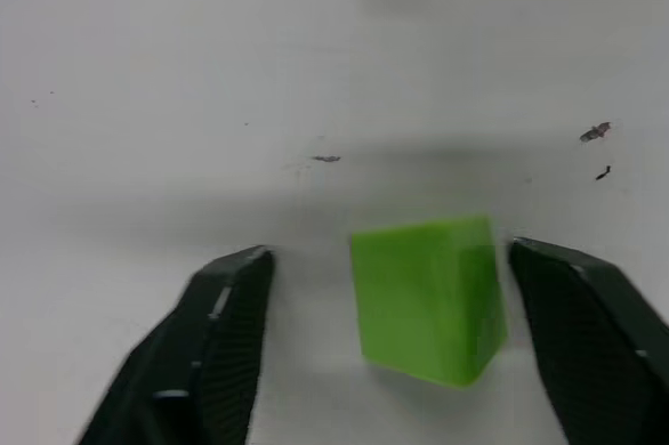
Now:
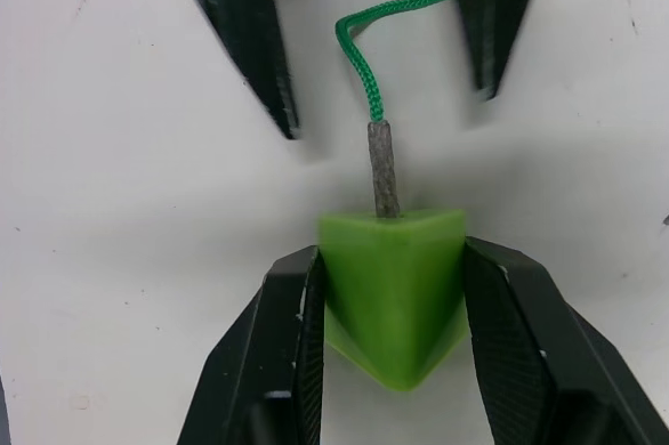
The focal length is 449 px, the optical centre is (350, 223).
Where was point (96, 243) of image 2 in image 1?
[15, 37]
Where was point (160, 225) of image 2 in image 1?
[85, 33]
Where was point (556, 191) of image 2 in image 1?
[486, 84]
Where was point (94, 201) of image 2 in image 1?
out of view
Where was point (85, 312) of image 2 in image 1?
out of view
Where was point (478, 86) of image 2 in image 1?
moved
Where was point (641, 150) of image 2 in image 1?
[579, 64]
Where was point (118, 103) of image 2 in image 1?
out of view
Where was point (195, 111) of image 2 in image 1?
out of view
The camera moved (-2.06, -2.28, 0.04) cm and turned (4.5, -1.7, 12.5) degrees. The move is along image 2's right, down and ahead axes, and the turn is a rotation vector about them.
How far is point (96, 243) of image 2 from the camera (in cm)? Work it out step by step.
Same point in image 1: (15, 37)
Lens distortion: too large to triangulate
Depth ≈ 10.9 cm
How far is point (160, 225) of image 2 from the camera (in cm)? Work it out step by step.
Same point in image 1: (85, 33)
Lens distortion: small
Without the rotation = (85, 33) rotated by (-4.5, 1.7, -12.5) degrees = (79, 133)
Shift in y = 133 − 225 = -92 px
Pixels from centre = 133 − 223 = -90 px
Depth = (focal length × move down − pixels from centre × move ahead) ÷ shift = (449 × (-2.28) − (-90) × 0.04) ÷ (-92) = (-1023.72 − (-3.6)) ÷ (-92) = -1020.12 ÷ (-92) = 11.1 cm
